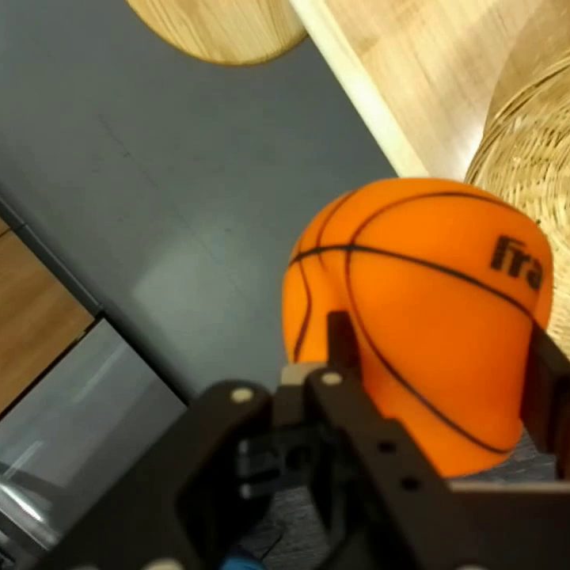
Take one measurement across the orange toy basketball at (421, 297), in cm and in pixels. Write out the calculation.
Physical size ≈ 7.2 cm
Edge pixels: (315, 218), (523, 374)
Size in the image = √((523 - 315)² + (374 - 218)²) = 260 px
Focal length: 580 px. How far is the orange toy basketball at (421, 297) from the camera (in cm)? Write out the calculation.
Depth = focal length × physical size / size in the image = 580 × 7.2 / 260 = 16.1 cm
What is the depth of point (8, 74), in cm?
185.2
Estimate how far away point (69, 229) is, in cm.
221.5
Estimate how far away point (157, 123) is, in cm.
174.6
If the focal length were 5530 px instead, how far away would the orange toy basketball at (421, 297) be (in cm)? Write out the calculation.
Depth = focal length × physical size / size in the image = 5530 × 7.2 / 260 = 153.1 cm
